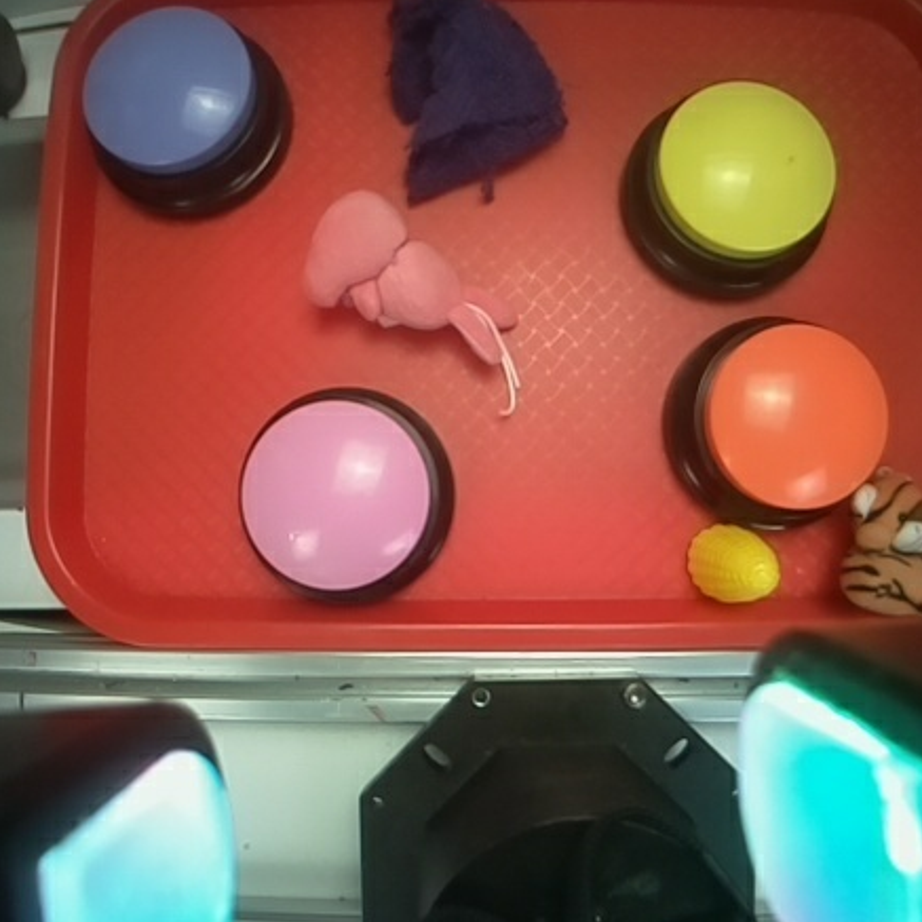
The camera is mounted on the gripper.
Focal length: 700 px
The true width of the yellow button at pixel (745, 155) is 0.067m.
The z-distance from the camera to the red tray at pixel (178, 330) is 0.285m.
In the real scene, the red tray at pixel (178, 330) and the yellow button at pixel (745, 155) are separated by 0.235m, point to point.
